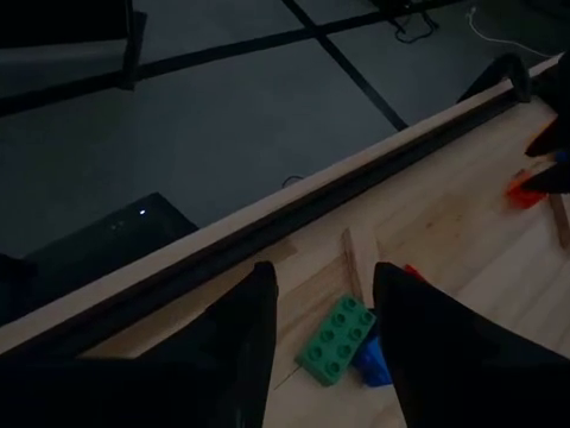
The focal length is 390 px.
1. How far is the point at 89,249 from me, looking through this camera, in cm?
roughly 61.8 cm
2. Any idea how far the point at 261,353 is from the point at 511,46, in cm?
roughly 290.2 cm
3. Verify: the point at 89,167 has smaller depth from the camera than the point at 388,178. (Y/N)
N
4. Which object lies further away from the lens, the point at 295,363 or the point at 261,353?
the point at 295,363
5. Is the point at 424,77 more remote from the camera than the point at 511,46? (Y/N)
N
6. Distance of the point at 388,178 relative to the point at 89,249, in cm?
roughly 48.2 cm
